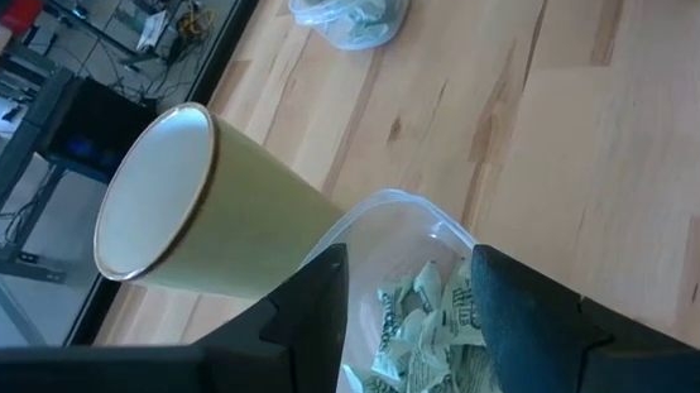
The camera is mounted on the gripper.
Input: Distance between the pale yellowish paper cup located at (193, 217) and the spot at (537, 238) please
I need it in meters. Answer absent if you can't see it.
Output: 0.162
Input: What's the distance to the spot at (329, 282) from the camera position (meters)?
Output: 0.082
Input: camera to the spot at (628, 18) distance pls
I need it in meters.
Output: 0.213
